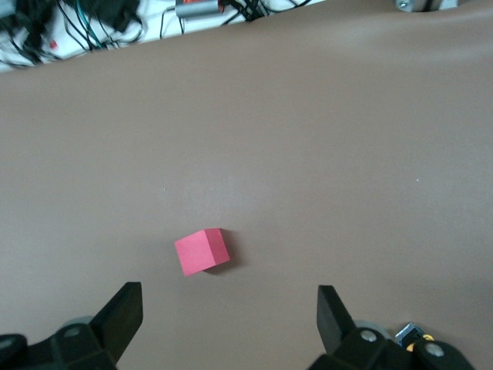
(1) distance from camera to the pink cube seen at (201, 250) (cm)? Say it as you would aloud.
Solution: Forty-seven centimetres
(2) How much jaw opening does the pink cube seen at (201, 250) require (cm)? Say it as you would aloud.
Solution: Eight centimetres
